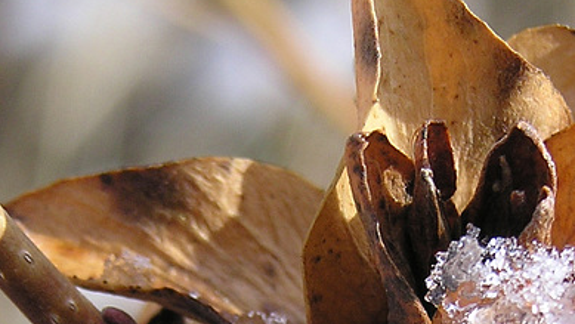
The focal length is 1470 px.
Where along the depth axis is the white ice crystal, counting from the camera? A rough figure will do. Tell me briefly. Depth: 7 cm.
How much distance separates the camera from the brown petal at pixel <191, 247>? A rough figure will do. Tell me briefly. The depth is 7 cm.
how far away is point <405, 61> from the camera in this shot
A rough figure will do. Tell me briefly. I'd estimate 7 cm.
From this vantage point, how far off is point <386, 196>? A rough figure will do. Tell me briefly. 7 cm.
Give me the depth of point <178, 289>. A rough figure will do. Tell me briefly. 7 cm or so.
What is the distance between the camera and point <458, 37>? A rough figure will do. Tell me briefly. Maybe 7 cm.
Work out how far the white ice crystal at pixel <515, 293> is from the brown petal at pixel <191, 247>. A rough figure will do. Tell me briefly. I get 2 cm.
